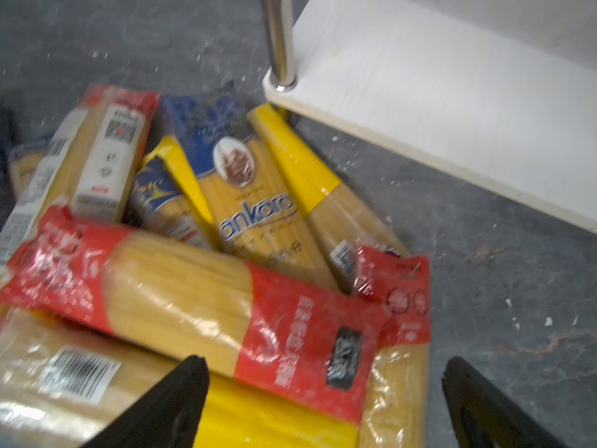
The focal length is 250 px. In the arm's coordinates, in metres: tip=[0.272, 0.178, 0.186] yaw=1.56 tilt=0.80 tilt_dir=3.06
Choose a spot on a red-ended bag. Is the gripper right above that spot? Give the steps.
Red-ended bag: pixel (288, 336)
Where the gripper would land: (315, 341)
Error right in the image ≈ -0.021 m
Error up in the image ≈ 0.003 m
Image right, in the arm's axes = (cos(yaw), sin(yaw)) = (cos(1.56), sin(1.56)) = (0.011, 1.000)
Image up, in the arm's axes = (-sin(yaw), cos(yaw)) = (-1.000, 0.011)
Move = error right × image right + error up × image up = -0.021 × (0.011, 1.000) + 0.003 × (-1.000, 0.011) = (-0.003, -0.021) m
New position = tip + move = (0.272, 0.178) + (-0.003, -0.021) = (0.269, 0.157) m
Length of the move = √((-0.003)² + (-0.021)²) = 0.021 m
Lined up (within 0.02 m)? 0.021 ≥ 0.02, so no
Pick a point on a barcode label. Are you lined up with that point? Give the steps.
Barcode label: pixel (79, 372)
Where the gripper would land: (315, 341)
Error right in the image ≈ -0.158 m
Error up in the image ≈ -0.016 m
Image right, in the arm's axes = (cos(yaw), sin(yaw)) = (cos(1.56), sin(1.56)) = (0.011, 1.000)
Image up, in the arm's axes = (-sin(yaw), cos(yaw)) = (-1.000, 0.011)
Move = error right × image right + error up × image up = -0.158 × (0.011, 1.000) + (-0.016) × (-1.000, 0.011) = (0.014, -0.158) m
New position = tip + move = (0.272, 0.178) + (0.014, -0.158) = (0.286, 0.020) m
Length of the move = √(0.014² + (-0.158)²) = 0.159 m
Lined up (within 0.02 m)? 0.159 ≥ 0.02, so no
